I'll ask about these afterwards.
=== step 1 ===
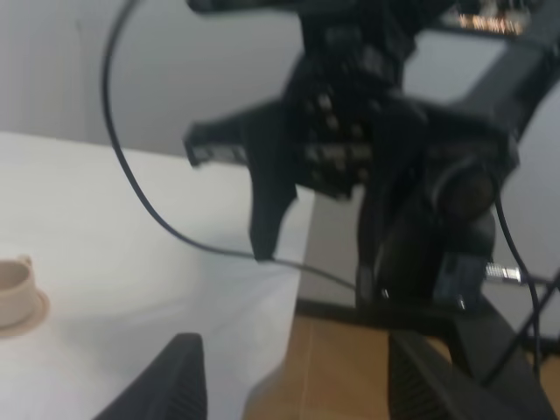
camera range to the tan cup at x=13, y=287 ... 424 millimetres
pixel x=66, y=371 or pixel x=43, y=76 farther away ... pixel x=43, y=76
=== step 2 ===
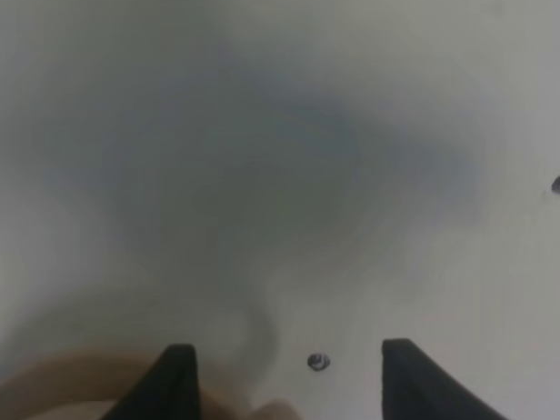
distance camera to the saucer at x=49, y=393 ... 180 millimetres
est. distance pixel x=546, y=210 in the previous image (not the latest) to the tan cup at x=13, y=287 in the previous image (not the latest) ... 1222 millimetres
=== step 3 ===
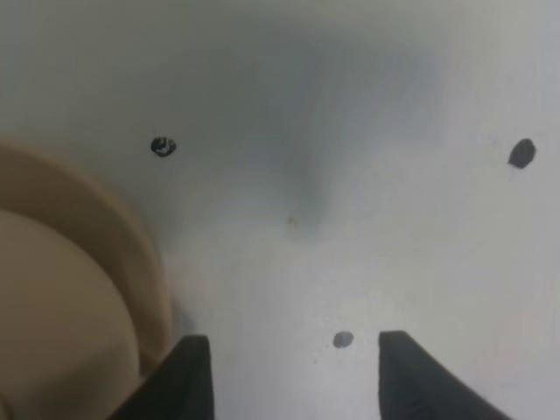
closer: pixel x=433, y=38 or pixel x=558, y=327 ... pixel x=433, y=38
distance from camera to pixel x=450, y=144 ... 163 millimetres
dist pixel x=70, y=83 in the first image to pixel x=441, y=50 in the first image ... 794 millimetres
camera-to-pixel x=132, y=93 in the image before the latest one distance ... 178 millimetres
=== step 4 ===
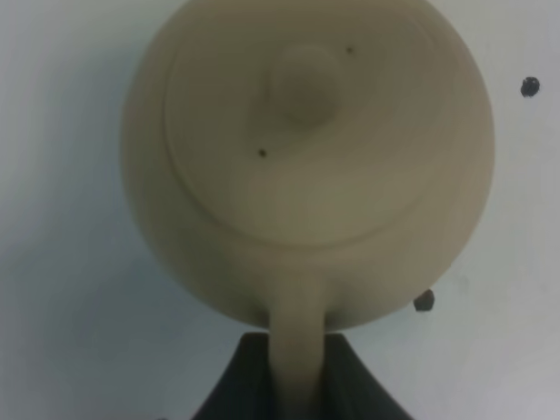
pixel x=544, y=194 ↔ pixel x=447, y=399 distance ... 83 millimetres
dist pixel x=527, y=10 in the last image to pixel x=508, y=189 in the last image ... 70 millimetres
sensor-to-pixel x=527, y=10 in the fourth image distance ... 215 millimetres
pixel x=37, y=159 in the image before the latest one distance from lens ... 151 millimetres
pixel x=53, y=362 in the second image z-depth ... 181 millimetres
